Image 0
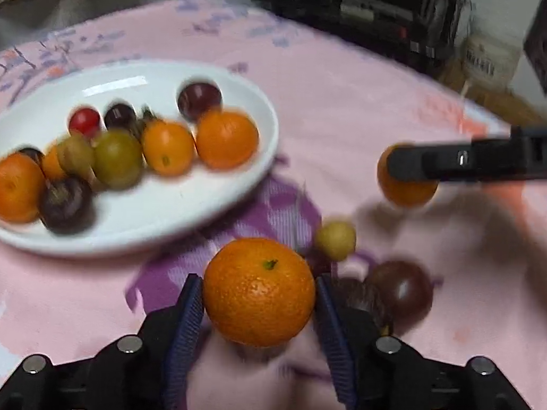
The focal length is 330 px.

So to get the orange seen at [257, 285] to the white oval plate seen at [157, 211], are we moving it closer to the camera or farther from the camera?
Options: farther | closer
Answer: farther
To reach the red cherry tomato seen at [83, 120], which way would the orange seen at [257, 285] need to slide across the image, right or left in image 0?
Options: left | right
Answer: left
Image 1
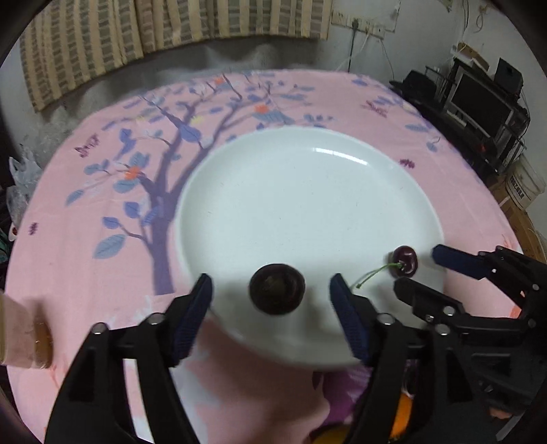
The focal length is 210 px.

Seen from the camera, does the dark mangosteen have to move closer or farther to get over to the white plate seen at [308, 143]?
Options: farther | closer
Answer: farther
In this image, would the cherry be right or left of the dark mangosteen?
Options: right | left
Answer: right
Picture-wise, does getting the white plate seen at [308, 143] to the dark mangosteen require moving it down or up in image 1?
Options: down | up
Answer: down
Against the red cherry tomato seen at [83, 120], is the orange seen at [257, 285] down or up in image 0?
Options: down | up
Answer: down
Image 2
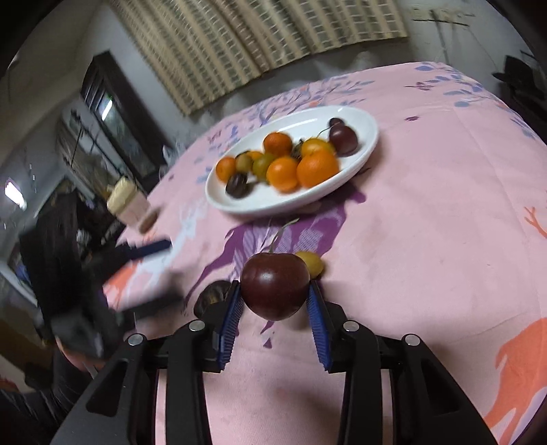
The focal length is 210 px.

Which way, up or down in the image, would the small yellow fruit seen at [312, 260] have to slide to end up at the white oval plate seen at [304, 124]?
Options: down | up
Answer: up
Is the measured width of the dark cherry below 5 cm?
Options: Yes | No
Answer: Yes
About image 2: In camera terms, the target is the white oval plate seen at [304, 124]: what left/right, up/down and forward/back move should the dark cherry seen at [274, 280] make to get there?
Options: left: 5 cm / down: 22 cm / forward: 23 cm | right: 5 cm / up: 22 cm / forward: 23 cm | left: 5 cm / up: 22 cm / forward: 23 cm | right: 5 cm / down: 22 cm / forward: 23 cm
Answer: right: 5 cm / up: 22 cm / forward: 23 cm
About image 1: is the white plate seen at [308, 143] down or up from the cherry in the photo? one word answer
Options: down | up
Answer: up
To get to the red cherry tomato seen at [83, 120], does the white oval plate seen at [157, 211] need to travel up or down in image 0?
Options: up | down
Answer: up
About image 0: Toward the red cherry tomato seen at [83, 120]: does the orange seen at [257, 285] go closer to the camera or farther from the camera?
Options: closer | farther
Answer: farther
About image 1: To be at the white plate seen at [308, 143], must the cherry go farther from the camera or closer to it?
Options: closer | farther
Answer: farther
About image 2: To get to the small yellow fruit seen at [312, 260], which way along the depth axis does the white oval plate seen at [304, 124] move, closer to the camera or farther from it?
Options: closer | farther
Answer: closer
